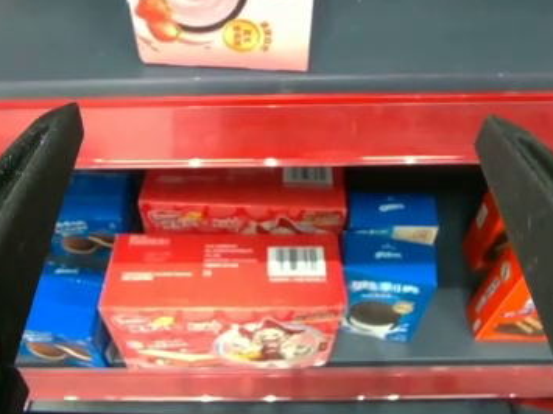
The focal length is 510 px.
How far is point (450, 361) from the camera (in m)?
0.566
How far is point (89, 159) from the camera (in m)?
0.268
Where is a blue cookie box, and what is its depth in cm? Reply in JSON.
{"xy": [399, 217], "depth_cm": 52.3}
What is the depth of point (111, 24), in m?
0.304
